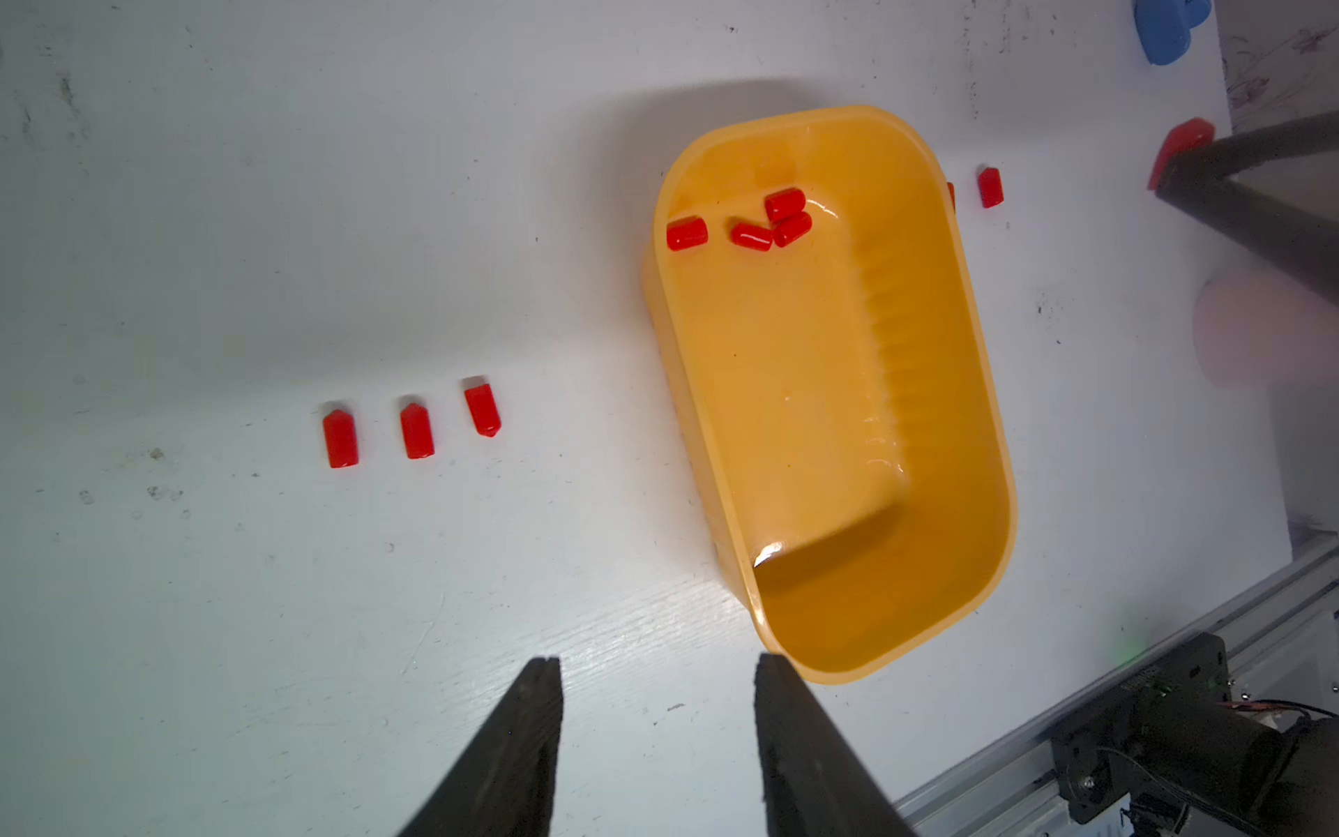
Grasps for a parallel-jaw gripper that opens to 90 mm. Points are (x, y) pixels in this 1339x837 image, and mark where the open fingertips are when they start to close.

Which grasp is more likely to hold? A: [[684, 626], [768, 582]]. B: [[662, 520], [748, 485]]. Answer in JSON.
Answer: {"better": "B", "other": "off_balance"}

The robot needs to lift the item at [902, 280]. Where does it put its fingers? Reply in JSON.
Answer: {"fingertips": [[653, 474], [733, 435]]}

